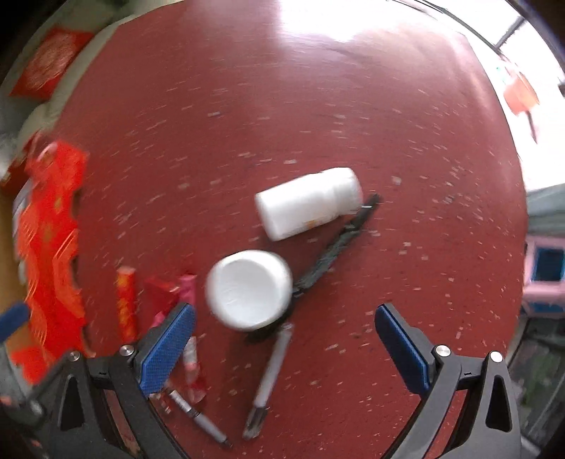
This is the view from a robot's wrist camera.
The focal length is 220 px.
Measured from the camera, the spot at <434, 234> is 0.141 m away.
From the look of it, the spot at <218, 182> is 0.147 m from the camera.
Straight-line distance, the spot at <267, 122> to the spot at <363, 167>: 0.079 m.
The camera sees the spot at <267, 122> at a depth of 0.148 m.
